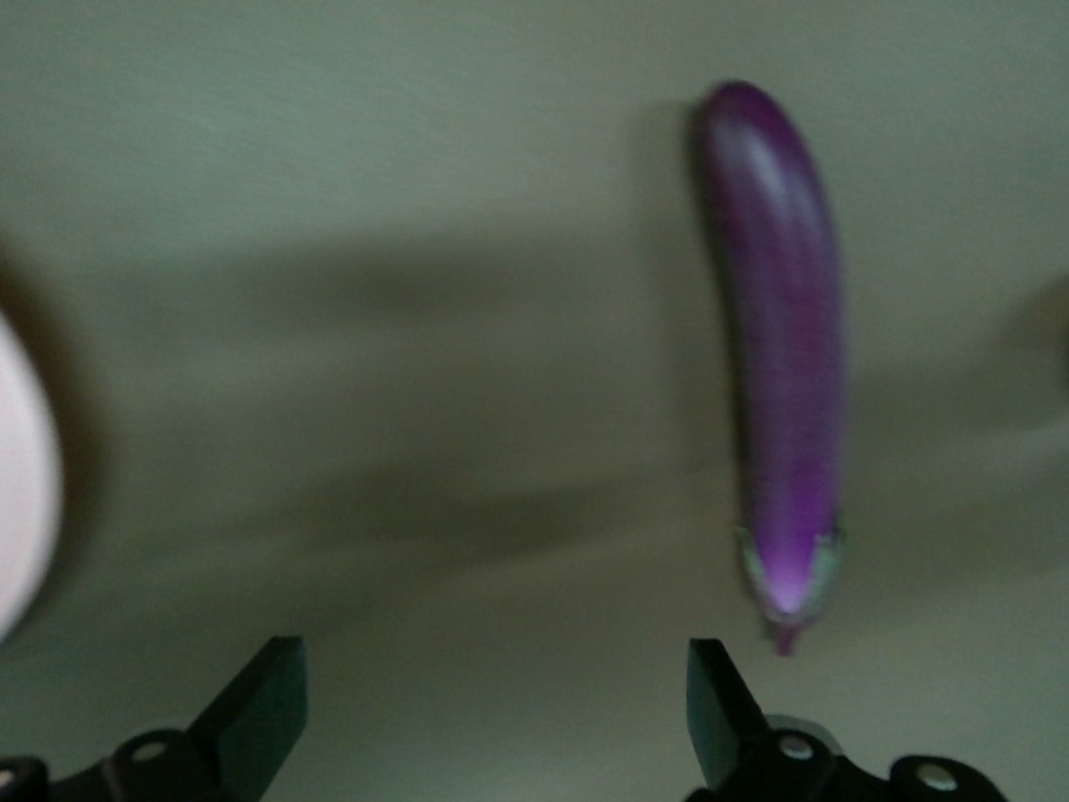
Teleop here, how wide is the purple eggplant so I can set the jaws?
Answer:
Around 3.8 cm, I'd say.
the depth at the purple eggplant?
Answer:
Around 22.2 cm.
